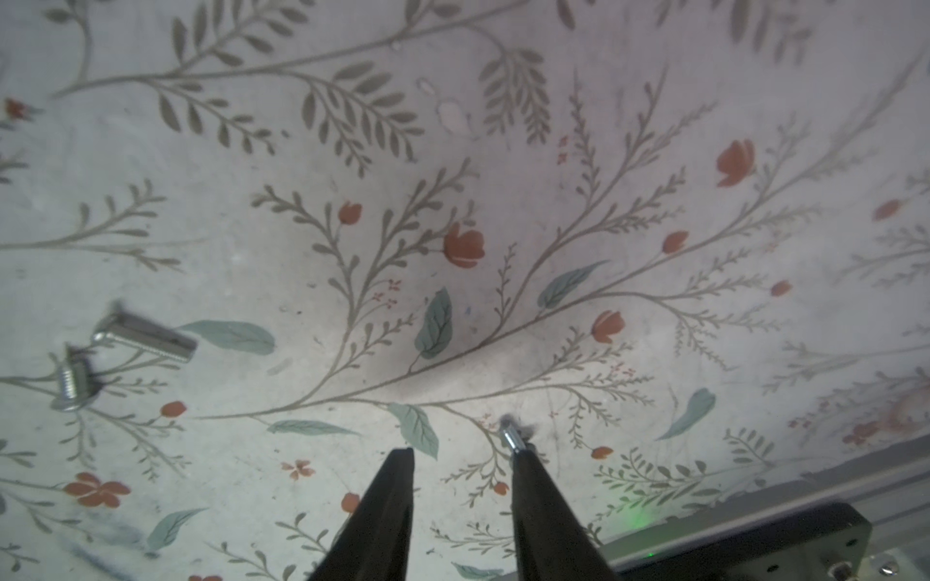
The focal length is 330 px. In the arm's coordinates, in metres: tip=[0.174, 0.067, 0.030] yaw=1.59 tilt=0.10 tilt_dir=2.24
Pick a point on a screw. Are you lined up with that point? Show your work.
Screw: at (114, 331)
Going straight down, the gripper lands at: (458, 406)
Error right in the picture ≈ -0.095 m
Error up in the picture ≈ 0.037 m
Picture right, in the arm's axes = (cos(yaw), sin(yaw)) = (cos(1.59), sin(1.59)) = (-0.019, 1.000)
Picture up, in the arm's axes = (-sin(yaw), cos(yaw)) = (-1.000, -0.019)
Move = error right × picture right + error up × picture up = -0.095 × (-0.019, 1.000) + 0.037 × (-1.000, -0.019) = (-0.035, -0.096) m
New position = tip + move = (0.174, 0.067) + (-0.035, -0.096) = (0.139, -0.029) m
Length of the move = √((-0.035)² + (-0.096)²) = 0.102 m
Lined up (within 0.02 m)? 0.102 ≥ 0.02, so no
